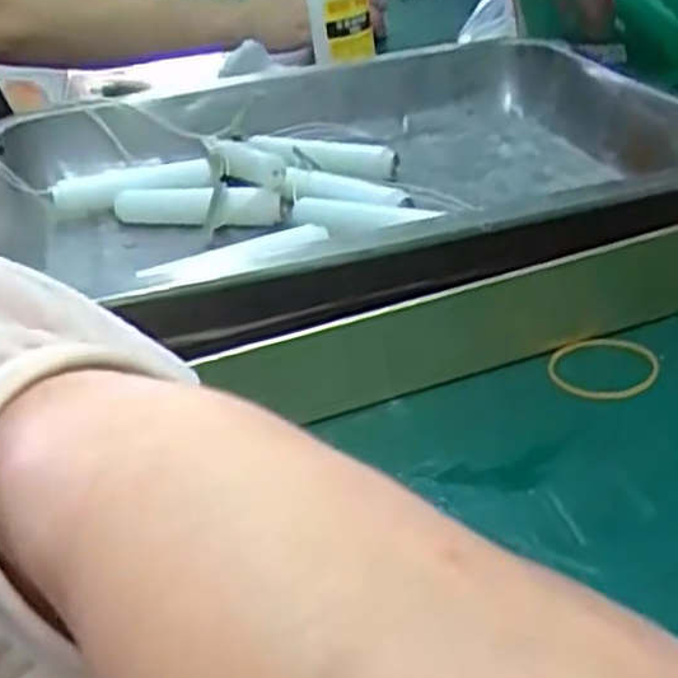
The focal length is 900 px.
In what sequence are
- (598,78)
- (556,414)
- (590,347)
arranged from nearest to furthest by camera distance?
1. (556,414)
2. (590,347)
3. (598,78)

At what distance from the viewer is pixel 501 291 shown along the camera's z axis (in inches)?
14.11

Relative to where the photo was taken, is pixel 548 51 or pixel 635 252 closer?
pixel 635 252

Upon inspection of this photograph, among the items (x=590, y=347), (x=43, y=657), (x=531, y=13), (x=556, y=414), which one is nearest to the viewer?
(x=43, y=657)

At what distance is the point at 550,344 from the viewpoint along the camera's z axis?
1.230ft

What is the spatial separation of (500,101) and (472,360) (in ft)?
0.870

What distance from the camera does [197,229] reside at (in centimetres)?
48.5

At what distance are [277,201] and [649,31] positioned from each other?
0.245m

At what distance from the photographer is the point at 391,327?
35.4cm

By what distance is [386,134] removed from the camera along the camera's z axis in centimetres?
55.9

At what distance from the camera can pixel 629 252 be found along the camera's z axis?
364 mm

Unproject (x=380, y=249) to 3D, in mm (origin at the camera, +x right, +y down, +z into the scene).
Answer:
(16, -34, 346)

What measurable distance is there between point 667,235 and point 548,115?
218 mm

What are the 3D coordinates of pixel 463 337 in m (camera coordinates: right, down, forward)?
(0.051, -0.001, 0.365)

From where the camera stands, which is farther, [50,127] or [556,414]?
[50,127]

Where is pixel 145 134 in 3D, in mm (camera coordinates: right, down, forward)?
(-116, -123, 549)

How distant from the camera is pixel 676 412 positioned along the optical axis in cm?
33.3

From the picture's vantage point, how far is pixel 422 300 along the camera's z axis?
352 millimetres

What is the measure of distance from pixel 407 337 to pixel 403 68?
0.999ft

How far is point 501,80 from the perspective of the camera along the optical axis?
1.901 ft

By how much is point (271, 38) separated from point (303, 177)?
426 millimetres

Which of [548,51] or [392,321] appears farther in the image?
[548,51]
